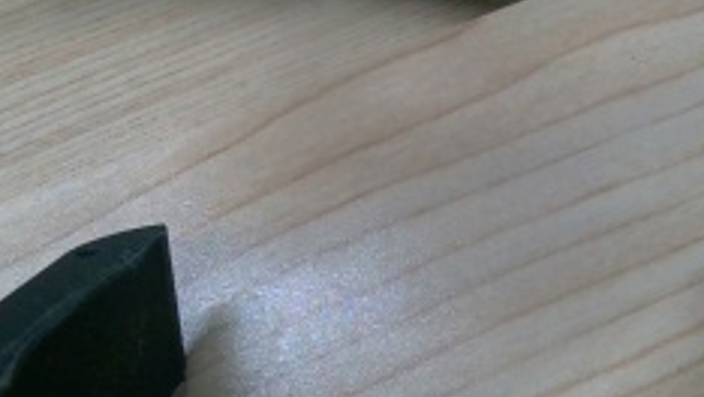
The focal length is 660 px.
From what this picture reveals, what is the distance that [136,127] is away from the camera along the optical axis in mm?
143

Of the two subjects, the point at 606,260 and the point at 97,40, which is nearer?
the point at 606,260

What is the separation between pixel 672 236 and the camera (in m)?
0.118

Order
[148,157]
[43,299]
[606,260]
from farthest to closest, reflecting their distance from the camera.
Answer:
[148,157]
[606,260]
[43,299]

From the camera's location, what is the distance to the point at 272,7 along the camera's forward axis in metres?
0.156

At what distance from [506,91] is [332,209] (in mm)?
45

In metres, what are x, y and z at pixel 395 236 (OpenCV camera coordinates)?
(0.009, 0.007, 0.124)

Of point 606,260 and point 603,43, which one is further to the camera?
point 603,43

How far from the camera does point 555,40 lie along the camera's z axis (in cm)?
14.3

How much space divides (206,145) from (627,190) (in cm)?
8.6

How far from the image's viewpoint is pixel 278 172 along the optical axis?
0.134 m

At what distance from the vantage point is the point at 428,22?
0.490 ft

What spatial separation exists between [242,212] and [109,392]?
0.056 meters

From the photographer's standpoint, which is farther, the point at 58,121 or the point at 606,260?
the point at 58,121

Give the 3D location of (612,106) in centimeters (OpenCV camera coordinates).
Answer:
(5.5, -1.9, 13.3)

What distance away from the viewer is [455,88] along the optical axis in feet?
0.458

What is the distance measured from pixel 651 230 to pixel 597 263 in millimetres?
13

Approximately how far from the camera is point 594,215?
122 mm

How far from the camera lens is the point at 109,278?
0.253 feet

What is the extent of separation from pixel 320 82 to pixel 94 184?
0.165 ft

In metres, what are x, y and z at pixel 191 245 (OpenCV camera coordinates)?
(-0.031, 0.009, 0.130)

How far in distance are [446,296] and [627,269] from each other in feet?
0.111

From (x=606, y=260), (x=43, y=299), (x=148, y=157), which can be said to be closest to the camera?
(x=43, y=299)
